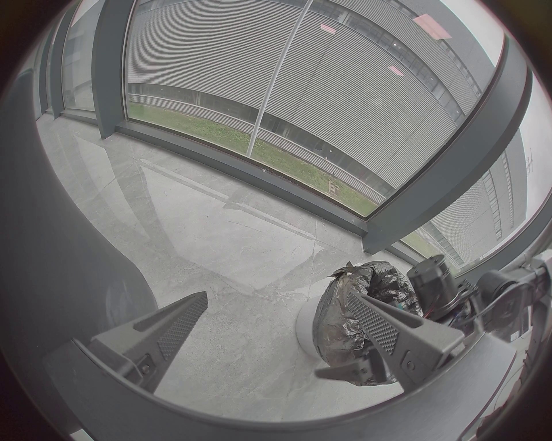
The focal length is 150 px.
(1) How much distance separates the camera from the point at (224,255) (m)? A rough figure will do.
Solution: It's roughly 0.40m from the lens.
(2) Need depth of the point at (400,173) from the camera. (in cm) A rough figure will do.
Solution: It's about 45cm away.
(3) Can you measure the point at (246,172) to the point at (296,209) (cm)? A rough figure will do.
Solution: Straight line: 25cm.
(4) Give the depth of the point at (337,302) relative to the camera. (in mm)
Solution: About 206mm from the camera.
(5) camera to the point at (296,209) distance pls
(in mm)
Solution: Roughly 600mm.
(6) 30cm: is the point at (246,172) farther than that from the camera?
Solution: Yes
